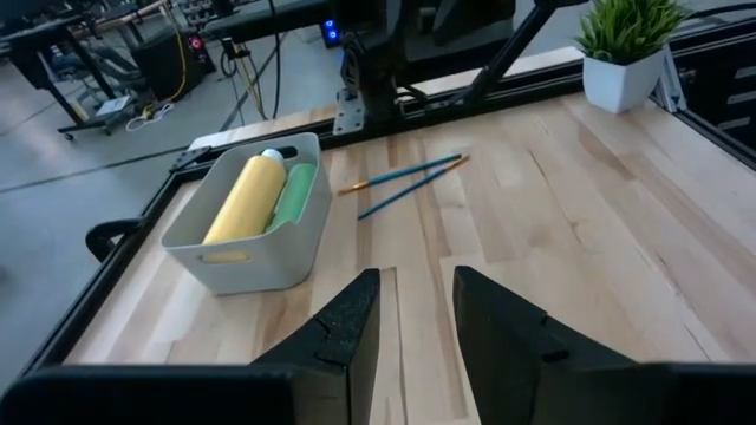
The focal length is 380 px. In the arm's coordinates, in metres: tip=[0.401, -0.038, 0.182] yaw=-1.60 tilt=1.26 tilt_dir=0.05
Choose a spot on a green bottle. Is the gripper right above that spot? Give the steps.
Green bottle: pixel (300, 178)
Spot straight below the gripper: below the picture
Gap right in the picture ≈ -0.146 m
Gap up in the picture ≈ 0.318 m
Picture right, in the arm's axes = (cos(yaw), sin(yaw)) = (cos(-1.60), sin(-1.60)) = (-0.029, -1.000)
Picture up, in the arm's axes = (-sin(yaw), cos(yaw)) = (1.000, -0.029)
Move = gap right × picture right + gap up × picture up = -0.146 × (-0.029, -1.000) + 0.318 × (1.000, -0.029) = (0.322, 0.137) m
New position = tip + move = (0.401, -0.038) + (0.322, 0.137) = (0.723, 0.099) m
Distance to move = √(0.322² + 0.137²) = 0.350 m
Lined up (within 0.02 m)? 0.350 ≥ 0.02, so no
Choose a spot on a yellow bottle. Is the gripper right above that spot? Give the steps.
Yellow bottle: pixel (245, 213)
Spot straight below the gripper: below the picture
Gap right in the picture ≈ -0.186 m
Gap up in the picture ≈ 0.239 m
Picture right, in the arm's axes = (cos(yaw), sin(yaw)) = (cos(-1.60), sin(-1.60)) = (-0.029, -1.000)
Picture up, in the arm's axes = (-sin(yaw), cos(yaw)) = (1.000, -0.029)
Move = gap right × picture right + gap up × picture up = -0.186 × (-0.029, -1.000) + 0.239 × (1.000, -0.029) = (0.244, 0.179) m
New position = tip + move = (0.401, -0.038) + (0.244, 0.179) = (0.645, 0.141) m
Distance to move = √(0.244² + 0.179²) = 0.303 m
Lined up (within 0.02 m)? 0.303 ≥ 0.02, so no
